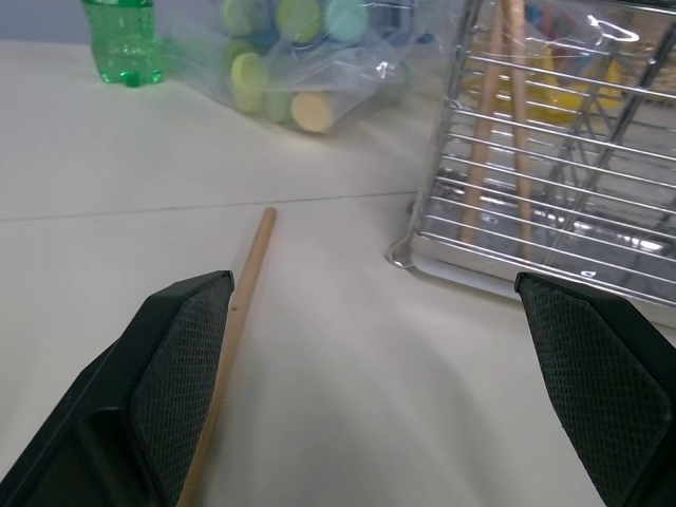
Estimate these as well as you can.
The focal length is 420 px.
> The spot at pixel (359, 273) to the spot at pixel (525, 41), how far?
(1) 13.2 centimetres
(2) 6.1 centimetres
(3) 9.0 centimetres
(1)
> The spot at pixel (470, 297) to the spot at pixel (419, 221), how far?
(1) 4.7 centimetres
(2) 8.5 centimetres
(1)
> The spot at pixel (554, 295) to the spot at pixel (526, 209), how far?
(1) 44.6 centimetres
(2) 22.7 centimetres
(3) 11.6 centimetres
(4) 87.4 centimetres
(3)
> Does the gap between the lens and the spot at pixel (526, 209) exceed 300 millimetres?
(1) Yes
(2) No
(2)
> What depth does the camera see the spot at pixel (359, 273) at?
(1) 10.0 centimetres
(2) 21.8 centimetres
(2)
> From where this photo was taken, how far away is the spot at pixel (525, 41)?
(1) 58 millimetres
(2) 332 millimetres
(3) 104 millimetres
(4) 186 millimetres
(4)
